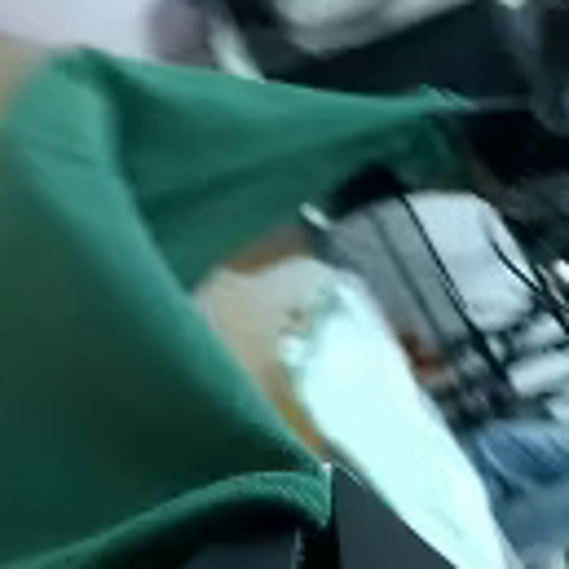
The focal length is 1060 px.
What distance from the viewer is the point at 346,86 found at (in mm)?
1630

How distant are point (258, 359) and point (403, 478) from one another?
0.194 metres

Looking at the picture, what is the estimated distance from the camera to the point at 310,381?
92.9 centimetres

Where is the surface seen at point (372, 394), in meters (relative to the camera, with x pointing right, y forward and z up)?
(0.087, 1.035, -0.108)

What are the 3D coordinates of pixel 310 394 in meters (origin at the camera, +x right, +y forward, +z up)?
(0.023, 0.916, -0.096)

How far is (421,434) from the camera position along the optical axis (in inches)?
43.33

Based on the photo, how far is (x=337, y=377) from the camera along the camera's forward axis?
38.71 inches

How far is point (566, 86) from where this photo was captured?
171.0 centimetres

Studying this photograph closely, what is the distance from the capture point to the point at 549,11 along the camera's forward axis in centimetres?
174.2

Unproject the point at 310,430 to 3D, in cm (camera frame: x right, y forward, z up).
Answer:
(2.3, 90.5, -12.5)

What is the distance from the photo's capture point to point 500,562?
1125mm

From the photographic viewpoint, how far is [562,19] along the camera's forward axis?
1.733 meters

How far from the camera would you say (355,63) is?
1.648 metres
